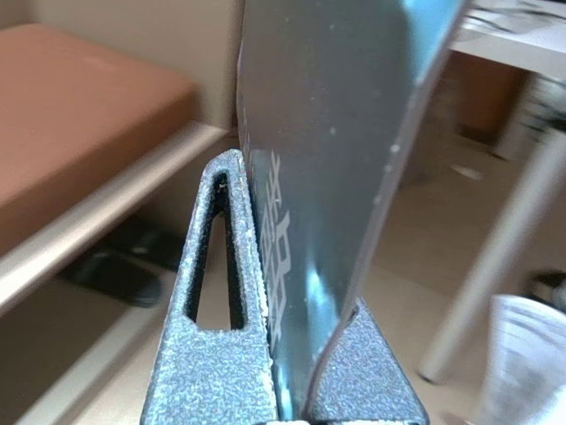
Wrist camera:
[request] How far away from the viewer does pixel (490, 9) sit? Reply in plain English.
[reply] 832mm or so.
[request] What's the distance to pixel (407, 320) from the camera position? Reply in plain English.
[reply] Roughly 1309mm.
[request] How much farther from the viewer is pixel (423, 271) than pixel (158, 296)? Reply in plain English.
[reply] Just about 370mm.
[request] What's the distance from my viewpoint to pixel (59, 298)? Reply in plain English.
[reply] Roughly 1039mm from the viewpoint.
[request] nearer the camera? pixel (469, 396) or pixel (38, 40)
Reply in plain English.
[reply] Pixel (38, 40), it seems.
[request] how far is pixel (423, 271) from pixel (407, 320) in real life
Reply in plain English.
[reply] It comes to 183mm.
